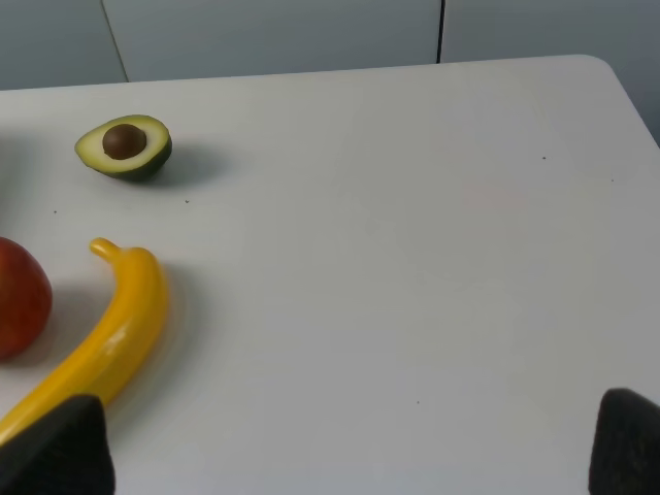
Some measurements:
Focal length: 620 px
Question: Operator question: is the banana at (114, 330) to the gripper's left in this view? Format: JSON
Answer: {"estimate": true}

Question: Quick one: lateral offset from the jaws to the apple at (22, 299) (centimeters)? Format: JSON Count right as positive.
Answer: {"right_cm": -20.5}

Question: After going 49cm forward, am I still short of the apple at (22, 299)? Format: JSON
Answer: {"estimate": false}

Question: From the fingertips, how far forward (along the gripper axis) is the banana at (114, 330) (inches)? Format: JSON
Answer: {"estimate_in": 10.3}

